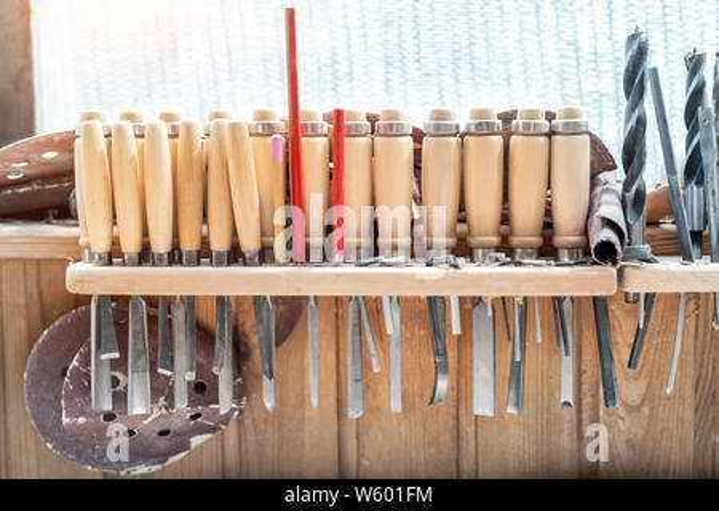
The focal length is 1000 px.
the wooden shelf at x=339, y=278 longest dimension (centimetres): 43.2
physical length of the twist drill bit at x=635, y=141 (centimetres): 21.8
